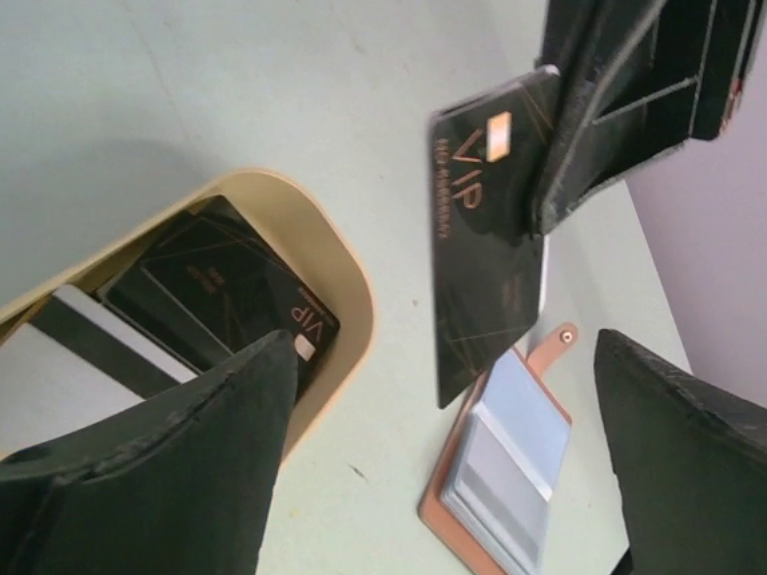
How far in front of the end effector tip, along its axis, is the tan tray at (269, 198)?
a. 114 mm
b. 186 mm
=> a
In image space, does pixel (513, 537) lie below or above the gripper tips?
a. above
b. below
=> b
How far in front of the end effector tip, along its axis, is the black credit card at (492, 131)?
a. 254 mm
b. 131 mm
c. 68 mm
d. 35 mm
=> d
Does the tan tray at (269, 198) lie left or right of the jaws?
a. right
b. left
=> b
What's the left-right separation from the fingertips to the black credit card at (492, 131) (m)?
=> 0.012 m right
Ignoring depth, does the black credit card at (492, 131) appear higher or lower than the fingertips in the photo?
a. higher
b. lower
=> a
